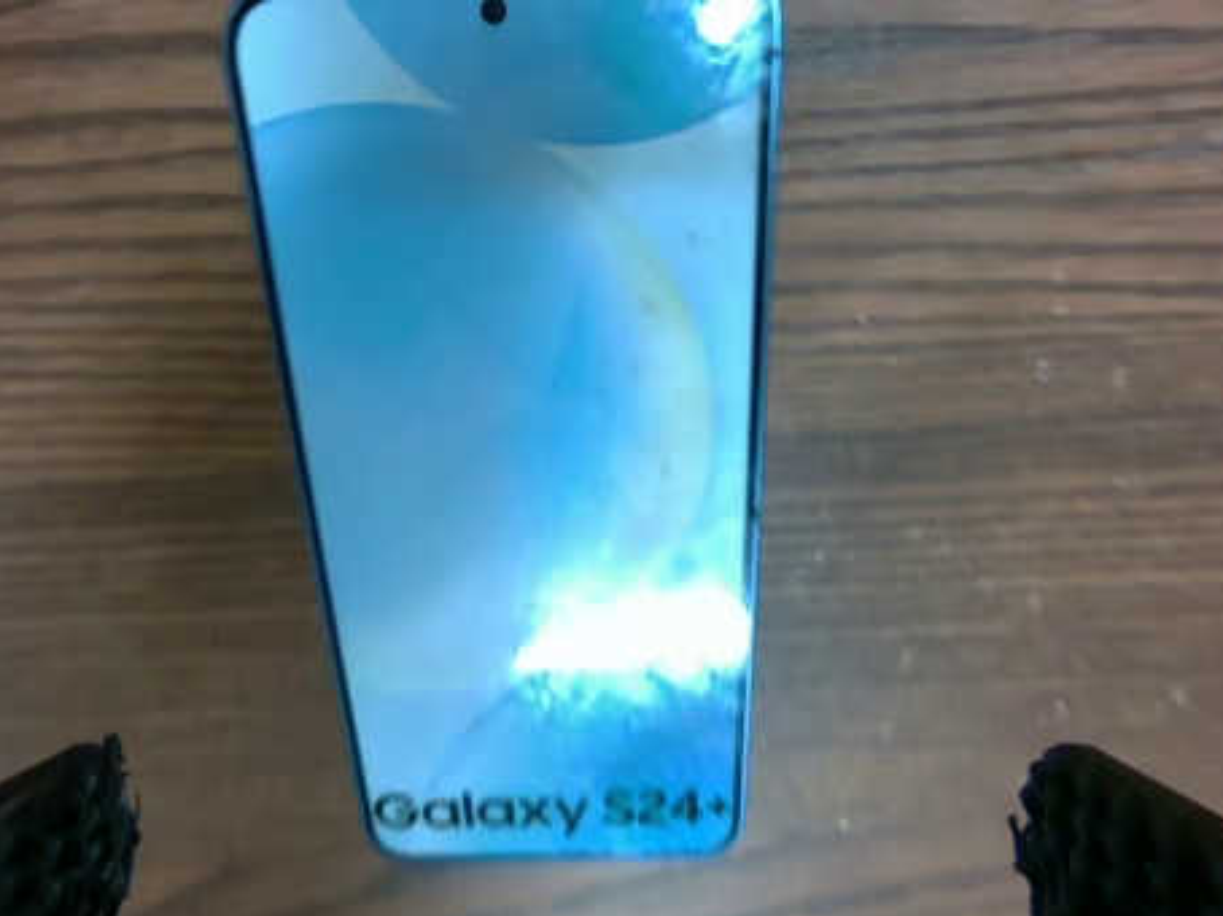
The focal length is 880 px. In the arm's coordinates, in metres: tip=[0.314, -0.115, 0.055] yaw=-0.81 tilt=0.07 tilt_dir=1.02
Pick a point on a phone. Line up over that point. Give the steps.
Phone: at (510, 405)
Going straight down, the gripper lands at: (555, 558)
Offset right in the image ≈ -0.006 m
Offset up in the image ≈ 0.027 m
Image right, in the arm's axes = (cos(yaw), sin(yaw)) = (cos(-0.81), sin(-0.81)) = (0.689, -0.724)
Image up, in the arm's axes = (-sin(yaw), cos(yaw)) = (0.724, 0.689)
Move = offset right × image right + offset up × image up = -0.006 × (0.689, -0.724) + 0.027 × (0.724, 0.689) = (0.015, 0.023) m
Target = tip + move = (0.314, -0.115) + (0.015, 0.023) = (0.329, -0.092) m
Length of the move = √(0.015² + 0.023²) = 0.027 m
Lined up already (within 0.02 m)? 0.027 ≥ 0.02, so no
